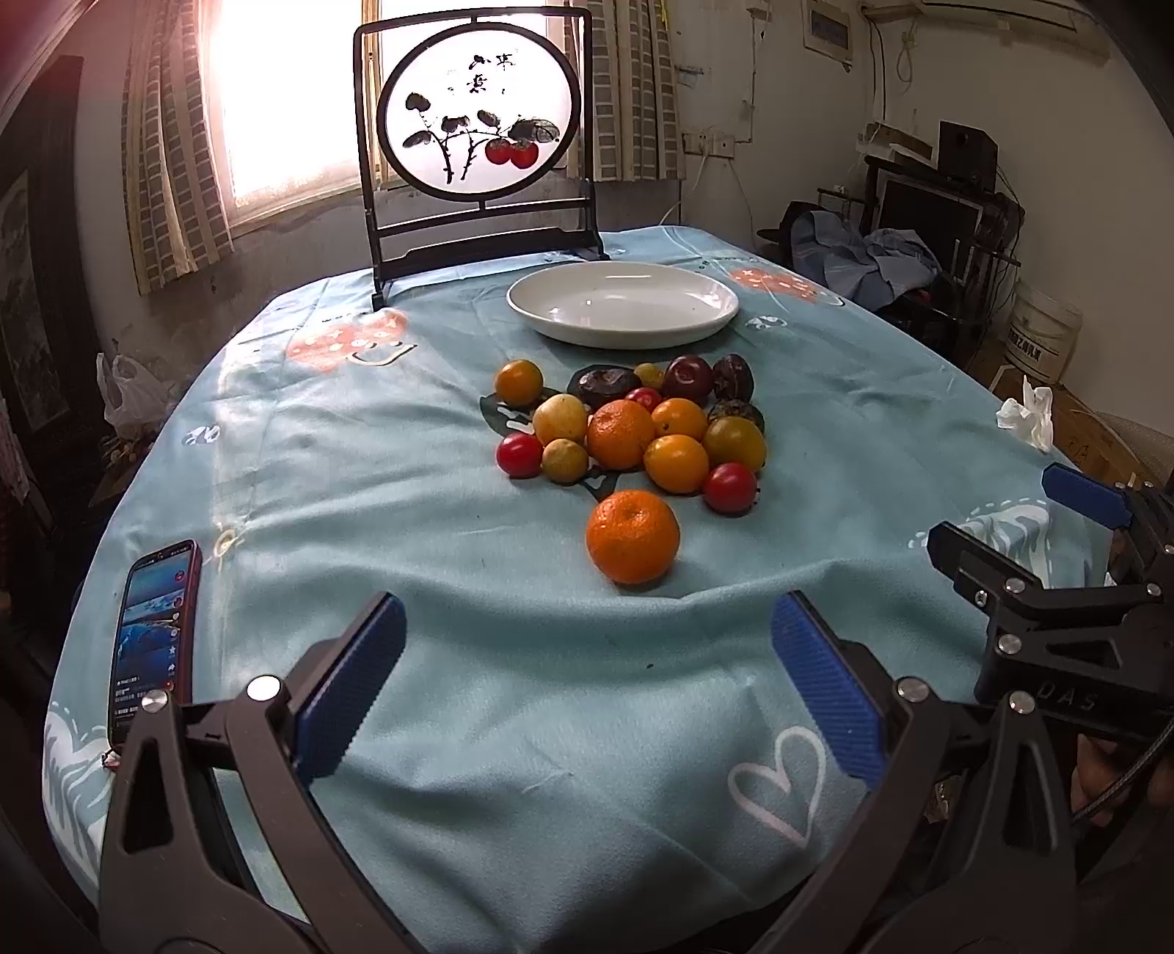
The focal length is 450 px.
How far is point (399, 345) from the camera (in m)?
0.455
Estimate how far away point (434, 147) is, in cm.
52.6
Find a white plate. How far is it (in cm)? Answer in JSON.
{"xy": [617, 306], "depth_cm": 51.4}
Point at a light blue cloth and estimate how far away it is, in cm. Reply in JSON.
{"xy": [577, 763], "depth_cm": 13.6}
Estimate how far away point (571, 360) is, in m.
0.411
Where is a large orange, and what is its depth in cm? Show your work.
Position in the image: (633, 534)
Endpoints: (612, 495), (654, 579)
Apparent size = sqrt((654 - 612)^2 + (579 - 495)^2) = 94 px
Physical size ≈ 4.6 cm
Depth = focal length * physical size / apparent size = 450 * 4.6 / 94 = 22.0 cm
